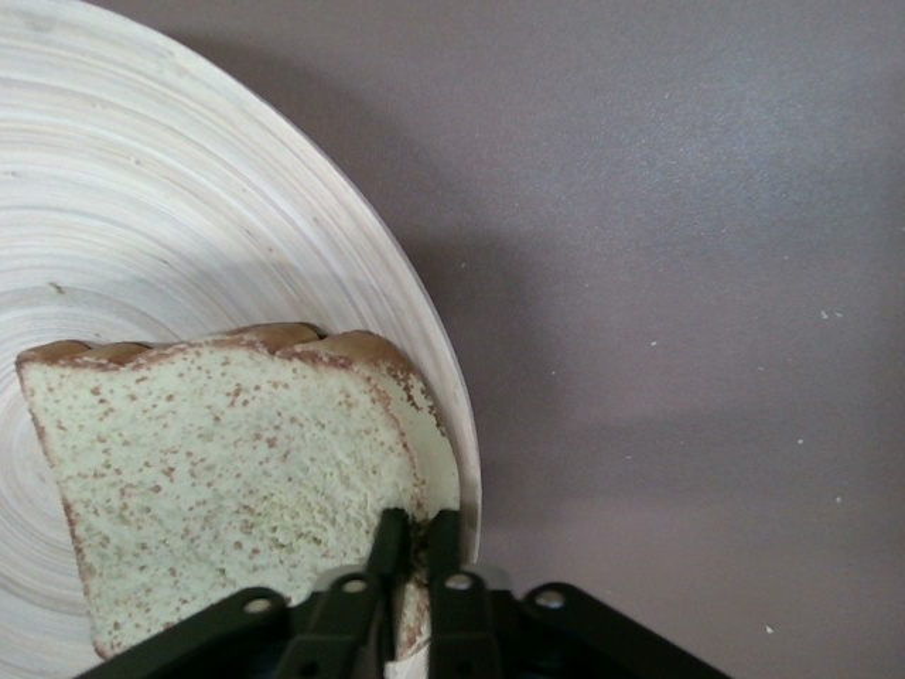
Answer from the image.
Determine the physical width of the bread. Answer in centimeters.
Answer:
8.5 cm.
For this image, determine the depth of the bread. Answer in centimeters.
Answer:
16.8 cm.
